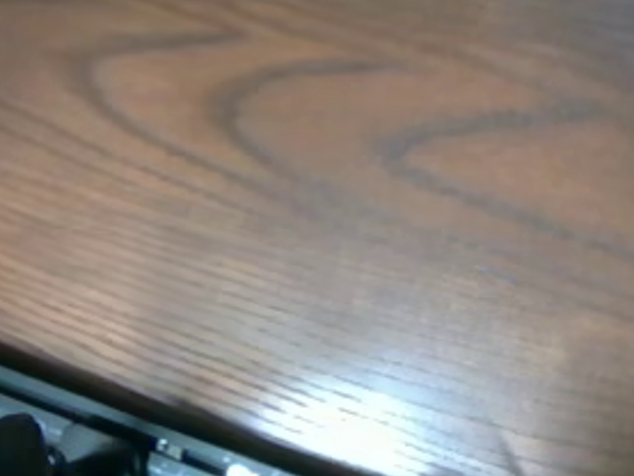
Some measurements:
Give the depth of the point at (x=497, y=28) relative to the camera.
approximately 14.4 inches
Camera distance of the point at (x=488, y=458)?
approximately 13.8 inches
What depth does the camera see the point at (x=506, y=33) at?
approximately 14.4 inches
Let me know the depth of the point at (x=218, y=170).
approximately 16.0 inches
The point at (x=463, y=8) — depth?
approximately 14.7 inches
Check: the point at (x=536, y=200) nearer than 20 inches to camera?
yes
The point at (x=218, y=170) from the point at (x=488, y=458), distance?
approximately 8.0 inches
